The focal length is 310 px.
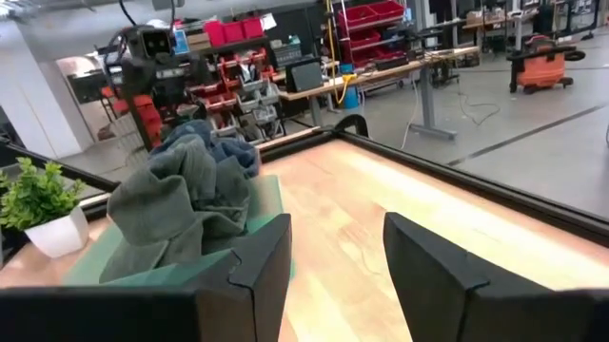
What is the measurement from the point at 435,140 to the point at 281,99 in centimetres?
164.3

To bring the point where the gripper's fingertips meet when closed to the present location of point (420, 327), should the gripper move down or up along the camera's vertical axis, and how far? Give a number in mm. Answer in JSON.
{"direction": "down", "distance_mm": 21}

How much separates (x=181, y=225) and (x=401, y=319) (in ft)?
0.750

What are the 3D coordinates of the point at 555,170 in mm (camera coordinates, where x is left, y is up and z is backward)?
(-1713, 14, -2069)

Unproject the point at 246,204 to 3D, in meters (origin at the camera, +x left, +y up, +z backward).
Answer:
(0.080, -0.044, -0.416)

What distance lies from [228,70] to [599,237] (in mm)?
2392

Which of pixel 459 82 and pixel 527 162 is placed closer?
pixel 527 162

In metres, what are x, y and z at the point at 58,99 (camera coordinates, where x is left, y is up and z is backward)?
(3.842, 1.142, -4.682)

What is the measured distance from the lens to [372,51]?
5831mm

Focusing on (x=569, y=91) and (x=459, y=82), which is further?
(x=459, y=82)

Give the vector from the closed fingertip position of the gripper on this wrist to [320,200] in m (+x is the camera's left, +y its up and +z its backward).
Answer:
(-0.014, -0.029, -0.408)

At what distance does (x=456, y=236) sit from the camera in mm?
360

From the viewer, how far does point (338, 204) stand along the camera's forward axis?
1.619 ft

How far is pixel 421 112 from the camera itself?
4011mm

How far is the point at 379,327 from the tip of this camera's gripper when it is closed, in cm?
21.0

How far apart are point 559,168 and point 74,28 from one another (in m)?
6.173

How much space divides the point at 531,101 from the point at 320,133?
380.5 cm

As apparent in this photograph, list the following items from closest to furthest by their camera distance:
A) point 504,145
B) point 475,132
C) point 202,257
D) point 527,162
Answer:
point 202,257 < point 527,162 < point 504,145 < point 475,132

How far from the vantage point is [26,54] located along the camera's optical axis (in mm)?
4392

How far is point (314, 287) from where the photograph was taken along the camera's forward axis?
1.097ft

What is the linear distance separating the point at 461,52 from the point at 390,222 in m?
3.264

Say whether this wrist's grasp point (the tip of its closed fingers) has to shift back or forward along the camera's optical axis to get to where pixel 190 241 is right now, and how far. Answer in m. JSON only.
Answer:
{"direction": "forward", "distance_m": 0.196}

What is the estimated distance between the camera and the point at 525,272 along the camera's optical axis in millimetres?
290

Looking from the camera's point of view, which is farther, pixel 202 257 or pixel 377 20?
pixel 377 20

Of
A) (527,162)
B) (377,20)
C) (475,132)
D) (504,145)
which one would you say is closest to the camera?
(527,162)

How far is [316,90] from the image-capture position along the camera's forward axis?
8.382 ft

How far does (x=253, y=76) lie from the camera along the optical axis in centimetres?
238.3
